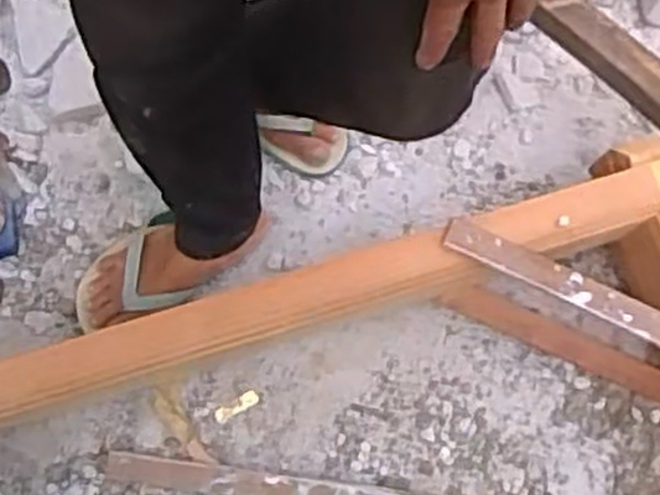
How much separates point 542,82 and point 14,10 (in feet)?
2.219

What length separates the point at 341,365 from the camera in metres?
1.081

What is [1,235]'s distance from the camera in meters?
1.032

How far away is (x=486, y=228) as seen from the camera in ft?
3.152

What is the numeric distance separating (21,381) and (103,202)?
1.052 ft

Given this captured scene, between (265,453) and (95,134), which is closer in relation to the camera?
(265,453)

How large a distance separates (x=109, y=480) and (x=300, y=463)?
0.698 ft

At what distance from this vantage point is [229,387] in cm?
104.6

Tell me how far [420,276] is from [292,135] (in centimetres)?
28.2

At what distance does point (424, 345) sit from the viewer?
3.601 feet

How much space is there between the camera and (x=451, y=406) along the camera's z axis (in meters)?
1.076

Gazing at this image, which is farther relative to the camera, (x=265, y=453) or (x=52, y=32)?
(x=52, y=32)

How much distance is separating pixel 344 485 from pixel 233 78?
0.455 metres

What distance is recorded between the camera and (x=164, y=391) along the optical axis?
3.354ft

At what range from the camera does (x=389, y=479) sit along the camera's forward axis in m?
1.031

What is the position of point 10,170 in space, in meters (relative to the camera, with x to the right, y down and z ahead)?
(-0.386, -0.094, 1.077)

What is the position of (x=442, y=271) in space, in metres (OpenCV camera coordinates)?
(0.114, 0.026, 0.981)

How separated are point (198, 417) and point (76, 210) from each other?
0.297m

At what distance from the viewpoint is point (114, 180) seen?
1.117 meters

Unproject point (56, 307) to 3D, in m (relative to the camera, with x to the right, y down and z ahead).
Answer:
(-0.323, 0.071, 1.055)
